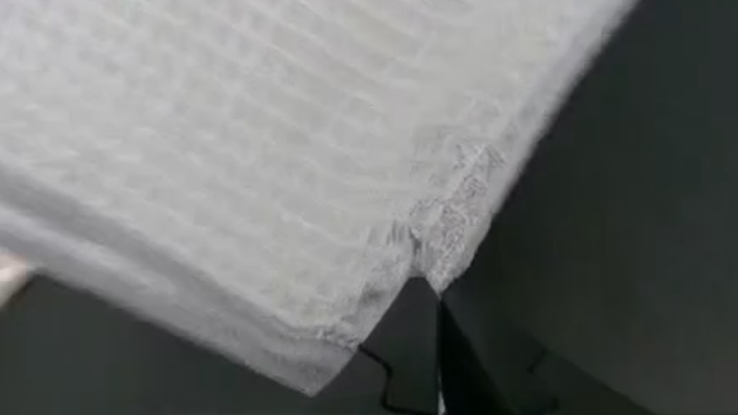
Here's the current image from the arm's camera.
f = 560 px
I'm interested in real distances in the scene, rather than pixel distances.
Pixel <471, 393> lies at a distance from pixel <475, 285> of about 8.1 centimeters.
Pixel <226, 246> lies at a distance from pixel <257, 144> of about 2.8 centimeters.
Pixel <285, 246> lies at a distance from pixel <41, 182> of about 6.2 centimeters.
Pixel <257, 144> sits 14.7 centimeters from the camera.
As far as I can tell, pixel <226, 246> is 14.3 centimeters from the camera.
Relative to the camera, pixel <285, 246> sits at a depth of 14.6 centimeters.
